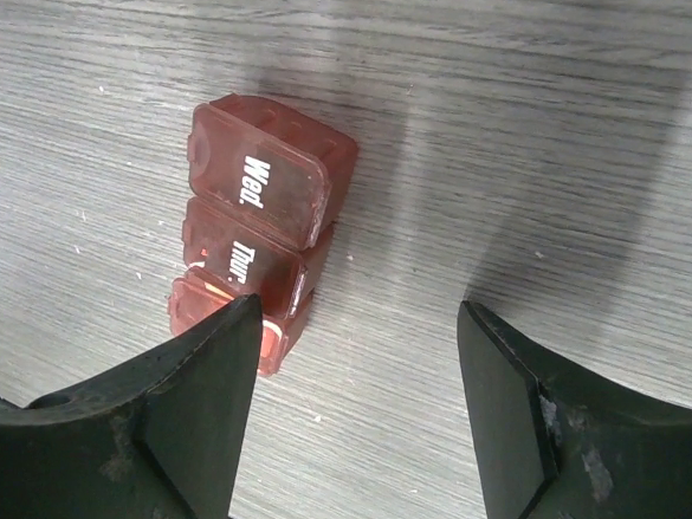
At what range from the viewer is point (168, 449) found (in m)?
0.084

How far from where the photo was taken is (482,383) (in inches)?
4.68

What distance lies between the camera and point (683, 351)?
12.7cm

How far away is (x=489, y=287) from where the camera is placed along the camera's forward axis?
14.3 cm

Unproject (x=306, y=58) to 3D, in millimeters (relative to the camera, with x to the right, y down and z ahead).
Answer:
(-10, -52, 131)

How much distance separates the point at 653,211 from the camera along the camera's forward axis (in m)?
0.112

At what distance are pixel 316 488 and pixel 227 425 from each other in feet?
0.477

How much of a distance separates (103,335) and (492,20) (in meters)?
0.231

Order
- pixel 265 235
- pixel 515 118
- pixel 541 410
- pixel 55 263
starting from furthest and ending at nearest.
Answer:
pixel 55 263 > pixel 265 235 > pixel 515 118 > pixel 541 410

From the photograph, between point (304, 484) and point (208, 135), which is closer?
point (208, 135)

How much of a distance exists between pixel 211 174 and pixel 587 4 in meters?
0.096

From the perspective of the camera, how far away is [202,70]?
14.8cm

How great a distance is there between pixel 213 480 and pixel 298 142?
0.259 feet

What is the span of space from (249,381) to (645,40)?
0.122 m

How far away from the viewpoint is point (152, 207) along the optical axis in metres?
0.190

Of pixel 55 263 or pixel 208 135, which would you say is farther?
pixel 55 263

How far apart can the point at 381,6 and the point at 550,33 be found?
38 mm

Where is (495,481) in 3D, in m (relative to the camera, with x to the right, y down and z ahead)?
(0.032, 0.047, 0.108)

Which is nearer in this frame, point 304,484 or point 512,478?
point 512,478

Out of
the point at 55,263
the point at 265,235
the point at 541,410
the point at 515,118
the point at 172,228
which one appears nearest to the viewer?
the point at 541,410

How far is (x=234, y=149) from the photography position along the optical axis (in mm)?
129

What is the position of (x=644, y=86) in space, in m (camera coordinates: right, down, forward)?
(0.061, -0.035, 0.101)

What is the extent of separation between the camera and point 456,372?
165 millimetres
